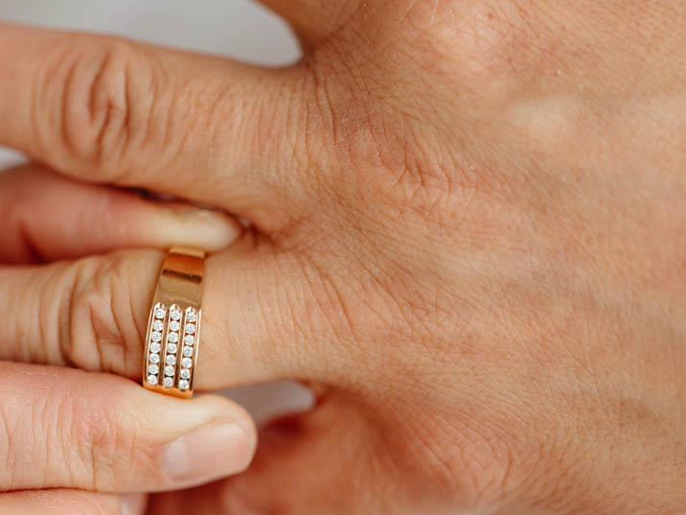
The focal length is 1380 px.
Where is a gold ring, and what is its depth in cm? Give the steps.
Pixel: (174, 324)
Endpoints: (166, 394), (185, 248)
Apparent span = √((185 - 166)² + (394 - 248)²) = 147 px
Physical span ≈ 2.1 cm
Depth = focal length · physical span / apparent span = 1380 · 2.1 / 147 = 19.7 cm
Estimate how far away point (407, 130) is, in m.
0.196
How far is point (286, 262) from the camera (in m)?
0.207
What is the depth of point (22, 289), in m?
0.216
